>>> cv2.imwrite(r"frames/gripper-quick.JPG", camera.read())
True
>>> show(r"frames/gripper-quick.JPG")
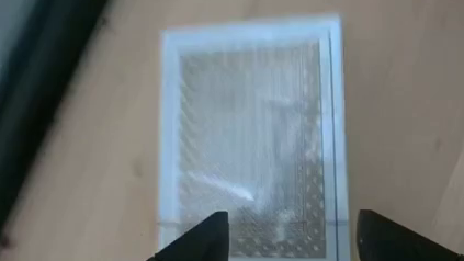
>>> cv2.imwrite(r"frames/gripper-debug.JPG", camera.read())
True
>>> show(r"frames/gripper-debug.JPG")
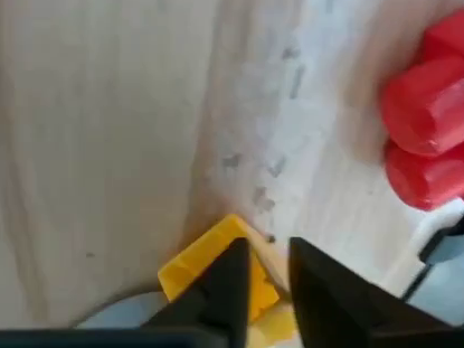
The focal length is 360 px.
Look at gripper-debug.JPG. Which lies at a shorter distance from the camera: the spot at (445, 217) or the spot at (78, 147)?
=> spot at (78, 147)
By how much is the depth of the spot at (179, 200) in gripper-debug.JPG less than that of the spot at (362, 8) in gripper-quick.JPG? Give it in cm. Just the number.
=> 2.9
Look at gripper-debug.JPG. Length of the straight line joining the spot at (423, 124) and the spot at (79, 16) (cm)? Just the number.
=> 9.0
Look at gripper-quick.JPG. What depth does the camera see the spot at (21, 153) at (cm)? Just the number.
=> 15.2
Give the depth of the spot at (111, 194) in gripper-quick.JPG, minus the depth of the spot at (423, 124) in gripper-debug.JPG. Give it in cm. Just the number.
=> 4.8
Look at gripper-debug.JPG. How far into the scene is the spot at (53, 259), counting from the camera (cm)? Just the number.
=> 10.3
